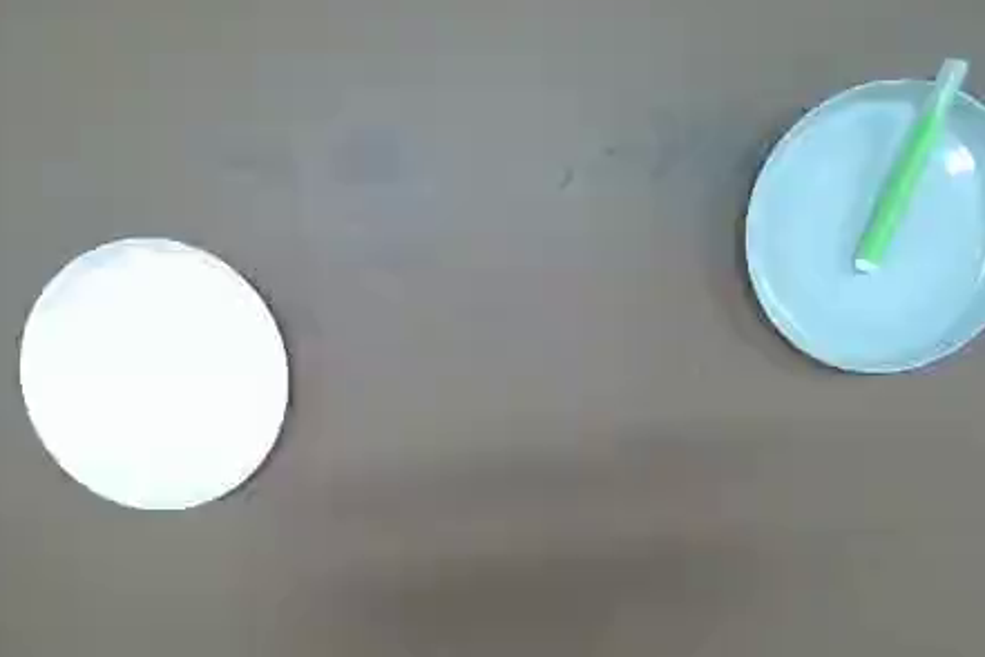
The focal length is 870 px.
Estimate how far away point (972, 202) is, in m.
0.560
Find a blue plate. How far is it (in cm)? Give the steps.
Pixel: (816, 249)
Endpoints: (826, 99), (952, 351)
Span in pixels = √((952 − 826)² + (351 − 99)²) = 282 px
True span ≈ 18.5 cm
Distance from the camera = focal length × true span ÷ span in pixels = 870 × 18.5 ÷ 282 = 57.1 cm
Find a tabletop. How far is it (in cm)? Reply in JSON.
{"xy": [438, 602], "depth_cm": 62.6}
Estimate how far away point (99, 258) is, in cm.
58.0
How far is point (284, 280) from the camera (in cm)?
58.9
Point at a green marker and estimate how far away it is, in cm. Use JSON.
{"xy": [912, 166], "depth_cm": 54.6}
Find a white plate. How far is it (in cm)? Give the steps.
Pixel: (155, 372)
Endpoints: (21, 374), (289, 374)
Span in pixels = 289 − 21 = 268 px
True span ≈ 18.7 cm
Distance from the camera = focal length × true span ÷ span in pixels = 870 × 18.7 ÷ 268 = 60.7 cm
